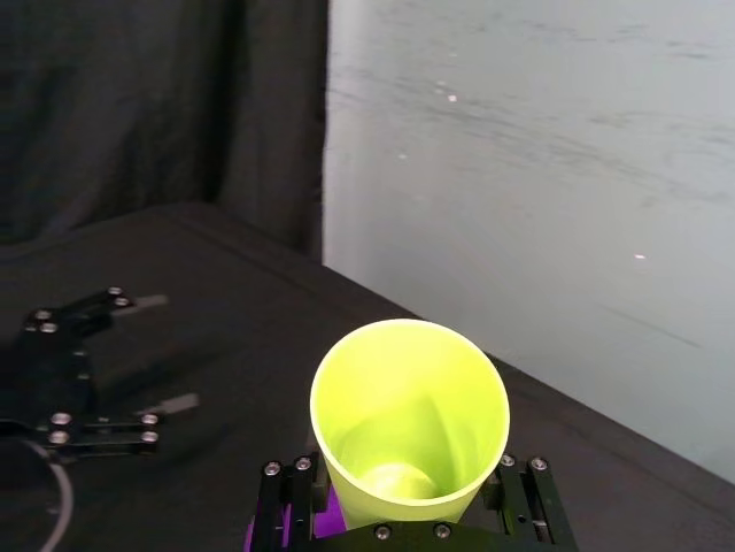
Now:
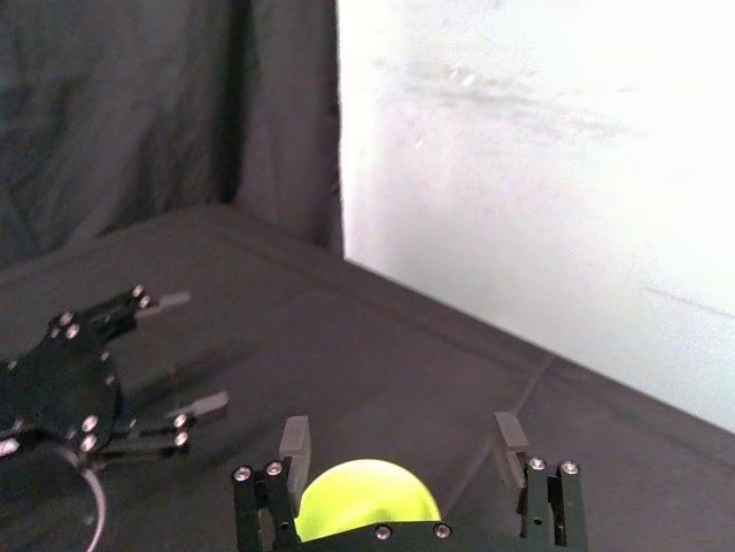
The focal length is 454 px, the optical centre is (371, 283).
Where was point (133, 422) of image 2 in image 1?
[104, 419]
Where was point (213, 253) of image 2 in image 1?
[192, 251]
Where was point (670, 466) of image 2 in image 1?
[615, 477]
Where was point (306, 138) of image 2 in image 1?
[291, 143]
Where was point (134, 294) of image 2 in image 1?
[111, 292]
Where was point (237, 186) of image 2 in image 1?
[220, 186]
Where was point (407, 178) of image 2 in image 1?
[388, 188]
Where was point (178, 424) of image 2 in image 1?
[147, 422]
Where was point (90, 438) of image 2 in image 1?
[60, 432]
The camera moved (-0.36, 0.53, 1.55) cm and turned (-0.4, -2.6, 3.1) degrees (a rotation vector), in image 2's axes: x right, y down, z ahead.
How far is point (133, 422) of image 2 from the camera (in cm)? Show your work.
Same point in image 1: (104, 419)
Lens distortion: small
With the camera's turn undone = (104, 419) rotated by (0.4, 2.6, -3.1) degrees = (139, 426)
Shift in x = 139 - 133 = 6 px, too small to triangulate
Estimated depth: about 23.7 cm
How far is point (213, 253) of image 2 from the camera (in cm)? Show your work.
Same point in image 1: (192, 251)
Lens distortion: small
With the camera's turn undone = (192, 251) rotated by (0.4, 2.6, -3.1) degrees = (214, 257)
Shift in y = 257 - 253 = 4 px, too small to triangulate
Estimated depth: about 60.5 cm
